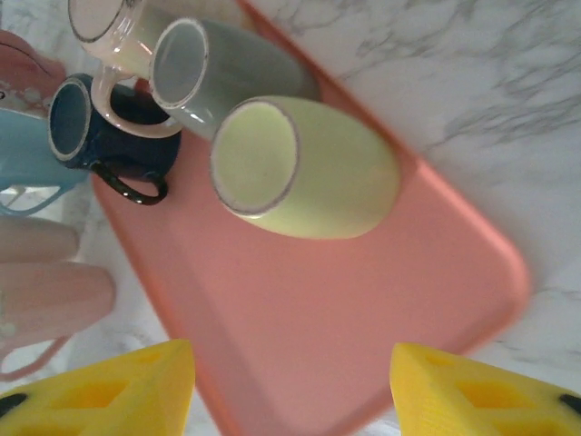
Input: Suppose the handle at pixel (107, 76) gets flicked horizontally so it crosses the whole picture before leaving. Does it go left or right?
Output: right
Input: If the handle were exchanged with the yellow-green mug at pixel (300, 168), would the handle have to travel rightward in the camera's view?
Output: yes
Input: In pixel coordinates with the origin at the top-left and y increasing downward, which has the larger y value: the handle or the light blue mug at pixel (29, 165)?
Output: the light blue mug
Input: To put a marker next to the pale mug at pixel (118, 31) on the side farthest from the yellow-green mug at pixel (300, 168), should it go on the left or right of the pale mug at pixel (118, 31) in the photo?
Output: left
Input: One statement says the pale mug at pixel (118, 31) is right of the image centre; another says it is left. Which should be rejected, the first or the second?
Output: the first
